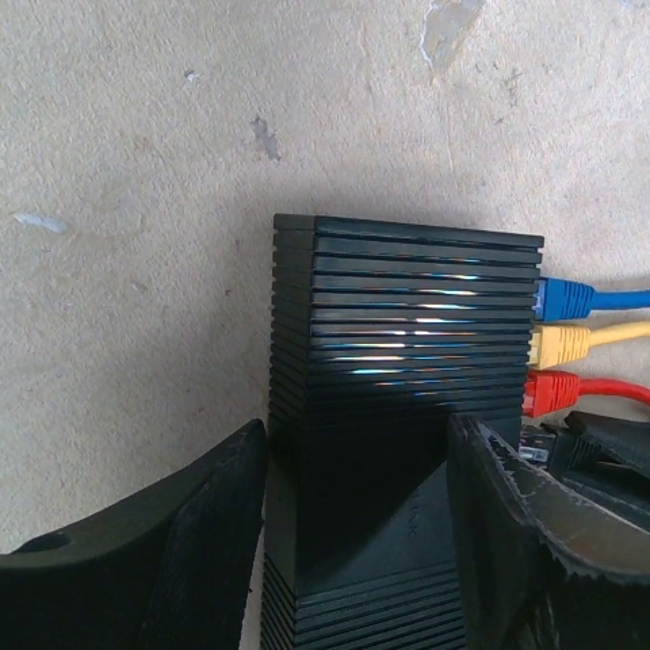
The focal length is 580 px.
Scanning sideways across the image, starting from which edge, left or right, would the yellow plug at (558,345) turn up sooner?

right

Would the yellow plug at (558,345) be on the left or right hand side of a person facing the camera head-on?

left

